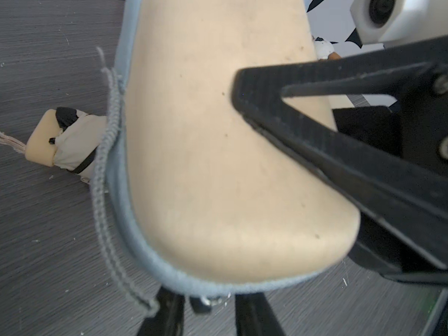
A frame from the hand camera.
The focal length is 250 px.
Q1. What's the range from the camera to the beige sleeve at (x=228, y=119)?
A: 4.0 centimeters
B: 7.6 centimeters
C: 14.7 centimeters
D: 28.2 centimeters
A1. B: 7.6 centimeters

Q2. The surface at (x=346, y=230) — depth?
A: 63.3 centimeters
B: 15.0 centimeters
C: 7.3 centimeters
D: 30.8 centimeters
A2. C: 7.3 centimeters

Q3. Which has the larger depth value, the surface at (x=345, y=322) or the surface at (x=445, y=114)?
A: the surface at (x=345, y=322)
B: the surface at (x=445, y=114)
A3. A: the surface at (x=345, y=322)

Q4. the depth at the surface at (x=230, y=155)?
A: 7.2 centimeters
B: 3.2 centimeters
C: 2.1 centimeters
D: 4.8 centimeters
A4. A: 7.2 centimeters

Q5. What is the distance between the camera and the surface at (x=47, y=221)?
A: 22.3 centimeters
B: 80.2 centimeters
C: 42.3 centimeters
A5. A: 22.3 centimeters

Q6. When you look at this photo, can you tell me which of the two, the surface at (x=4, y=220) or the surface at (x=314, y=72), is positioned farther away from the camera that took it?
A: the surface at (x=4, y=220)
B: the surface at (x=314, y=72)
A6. A: the surface at (x=4, y=220)

